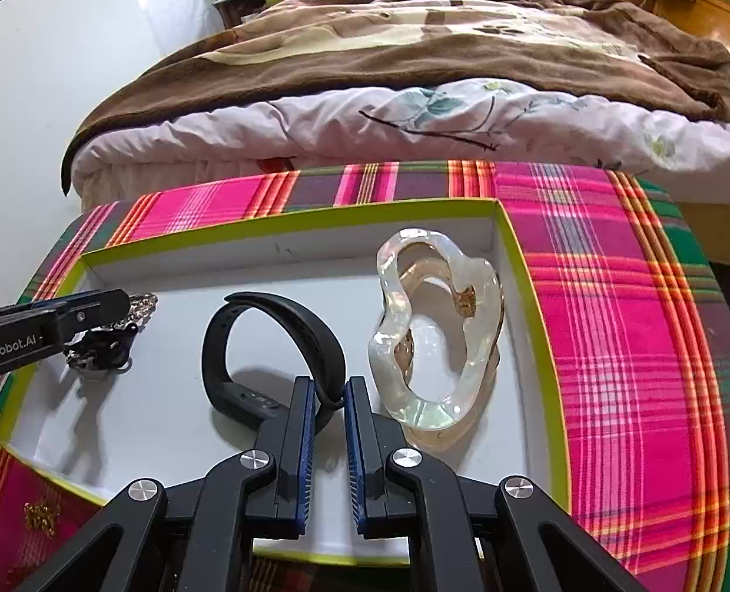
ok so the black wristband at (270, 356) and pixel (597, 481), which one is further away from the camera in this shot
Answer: I'd go with the black wristband at (270, 356).
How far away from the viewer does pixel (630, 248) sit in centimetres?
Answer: I'd say 17.9 centimeters.
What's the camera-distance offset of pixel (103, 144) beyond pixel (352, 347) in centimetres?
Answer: Estimated 36.1 centimeters.
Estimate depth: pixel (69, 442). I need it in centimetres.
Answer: Estimated at 14.5 centimeters.
